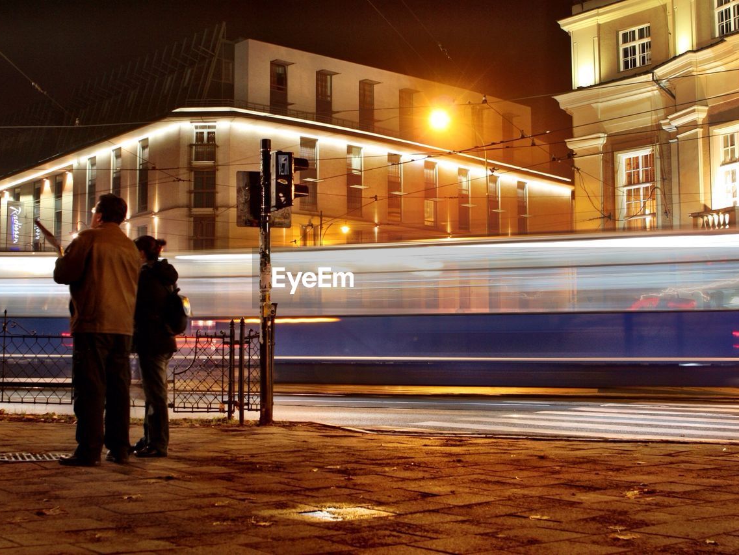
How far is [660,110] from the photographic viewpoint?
3382 centimetres

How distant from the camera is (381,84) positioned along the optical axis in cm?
5731

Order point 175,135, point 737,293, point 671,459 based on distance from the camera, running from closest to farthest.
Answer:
point 671,459, point 737,293, point 175,135

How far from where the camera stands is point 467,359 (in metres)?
18.1

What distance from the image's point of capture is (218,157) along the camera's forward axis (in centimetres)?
5063

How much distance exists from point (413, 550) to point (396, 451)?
402 centimetres

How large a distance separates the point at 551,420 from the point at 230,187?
39.7m

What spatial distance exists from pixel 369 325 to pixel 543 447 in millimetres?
10571

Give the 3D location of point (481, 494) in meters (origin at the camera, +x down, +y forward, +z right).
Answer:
(1.33, 5.60, 0.69)

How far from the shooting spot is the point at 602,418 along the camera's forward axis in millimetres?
13090

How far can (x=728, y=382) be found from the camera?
54.5 ft

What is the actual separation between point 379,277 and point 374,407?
171 inches

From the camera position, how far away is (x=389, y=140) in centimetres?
5571

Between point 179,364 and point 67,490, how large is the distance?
11908 mm

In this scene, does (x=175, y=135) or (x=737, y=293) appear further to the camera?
(x=175, y=135)

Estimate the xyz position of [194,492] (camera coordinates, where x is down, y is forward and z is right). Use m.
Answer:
(1.28, 5.47, -1.05)

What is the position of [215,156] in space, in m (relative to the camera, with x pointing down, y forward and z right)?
(-6.69, 50.73, -8.52)

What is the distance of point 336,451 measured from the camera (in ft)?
25.7

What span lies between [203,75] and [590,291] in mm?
38231

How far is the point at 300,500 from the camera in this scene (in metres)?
5.26

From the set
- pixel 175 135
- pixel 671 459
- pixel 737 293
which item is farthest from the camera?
pixel 175 135

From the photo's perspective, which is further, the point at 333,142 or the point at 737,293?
the point at 333,142
